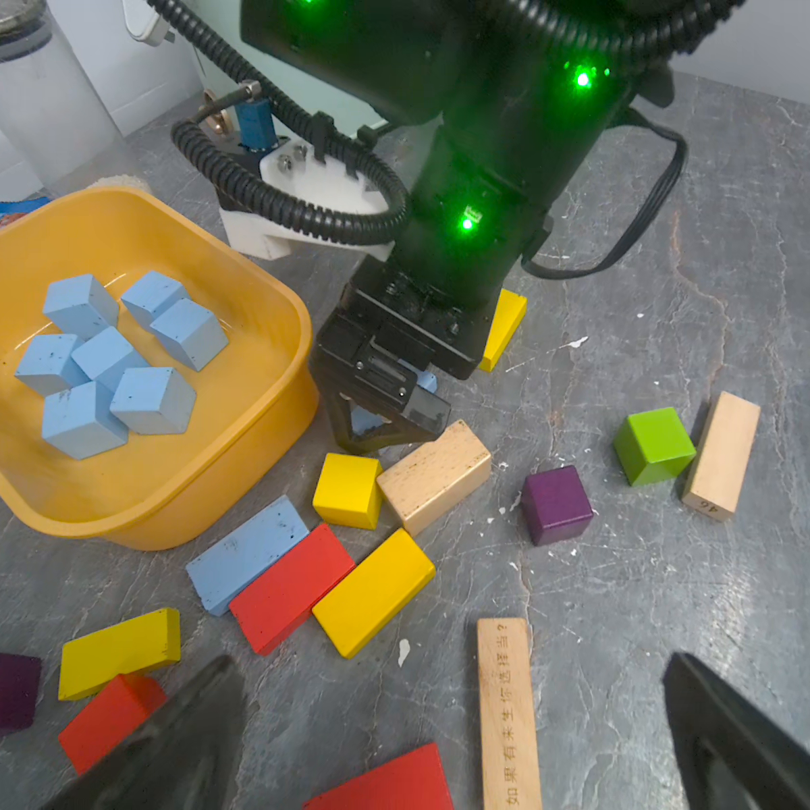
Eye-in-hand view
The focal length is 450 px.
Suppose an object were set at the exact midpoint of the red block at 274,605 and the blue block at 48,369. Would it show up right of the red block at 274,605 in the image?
No

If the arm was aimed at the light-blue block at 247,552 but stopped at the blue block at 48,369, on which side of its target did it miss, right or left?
Left

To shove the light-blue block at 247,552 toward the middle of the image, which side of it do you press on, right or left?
Left

